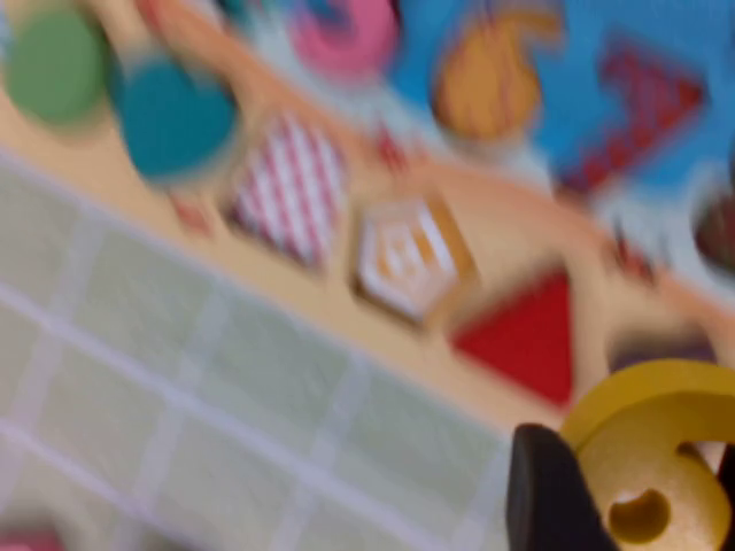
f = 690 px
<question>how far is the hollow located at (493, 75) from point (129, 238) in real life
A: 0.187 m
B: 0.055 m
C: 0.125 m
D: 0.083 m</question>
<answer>C</answer>
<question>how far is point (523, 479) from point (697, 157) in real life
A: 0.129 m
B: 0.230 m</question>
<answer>A</answer>
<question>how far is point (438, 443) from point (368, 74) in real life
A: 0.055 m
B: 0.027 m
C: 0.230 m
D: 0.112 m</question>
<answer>D</answer>
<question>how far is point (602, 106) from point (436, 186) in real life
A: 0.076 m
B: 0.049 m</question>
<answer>B</answer>
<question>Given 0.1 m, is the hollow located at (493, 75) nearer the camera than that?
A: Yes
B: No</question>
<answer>B</answer>
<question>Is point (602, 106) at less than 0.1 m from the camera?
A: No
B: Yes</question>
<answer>A</answer>
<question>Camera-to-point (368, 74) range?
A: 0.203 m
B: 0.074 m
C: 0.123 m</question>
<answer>A</answer>
